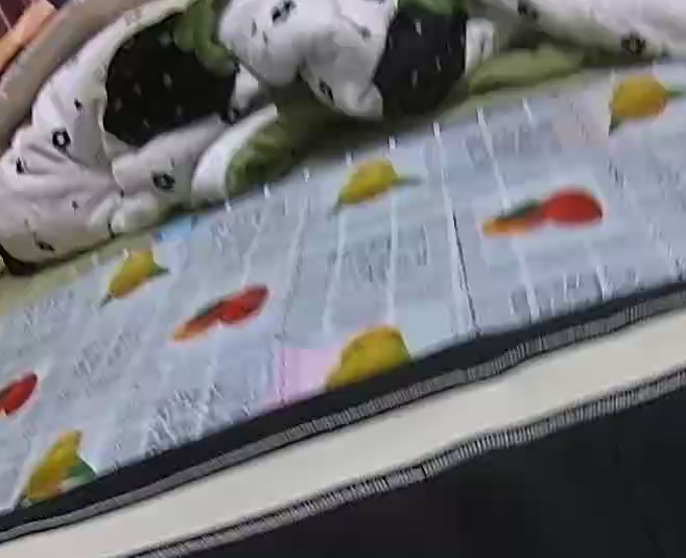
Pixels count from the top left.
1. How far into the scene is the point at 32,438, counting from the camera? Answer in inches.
Around 18.5 inches.
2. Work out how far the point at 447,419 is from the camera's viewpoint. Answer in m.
I'd say 0.290 metres.
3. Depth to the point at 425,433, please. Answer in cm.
Around 28.9 centimetres.
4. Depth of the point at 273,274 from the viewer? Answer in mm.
Around 507 millimetres.
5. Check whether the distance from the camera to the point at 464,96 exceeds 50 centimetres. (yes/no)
Yes.
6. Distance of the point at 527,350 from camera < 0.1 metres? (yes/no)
No.
